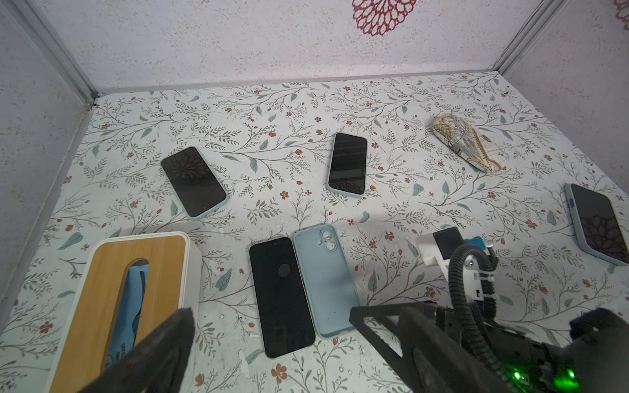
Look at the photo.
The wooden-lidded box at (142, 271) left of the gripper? yes
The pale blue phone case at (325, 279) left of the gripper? no
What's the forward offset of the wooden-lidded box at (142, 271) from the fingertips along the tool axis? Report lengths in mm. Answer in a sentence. Along the gripper's pointing direction, the wooden-lidded box at (142, 271) lies ahead of the fingertips by 144 millimetres.
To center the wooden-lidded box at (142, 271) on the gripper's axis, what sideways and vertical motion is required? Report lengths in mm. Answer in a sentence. The sideways and vertical offset from the gripper's axis to the wooden-lidded box at (142, 271) is 196 millimetres to the left and 118 millimetres down.
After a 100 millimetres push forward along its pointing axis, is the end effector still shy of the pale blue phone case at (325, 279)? yes
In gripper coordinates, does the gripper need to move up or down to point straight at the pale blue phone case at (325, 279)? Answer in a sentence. In the gripper frame, the vertical direction toward the pale blue phone case at (325, 279) is down.
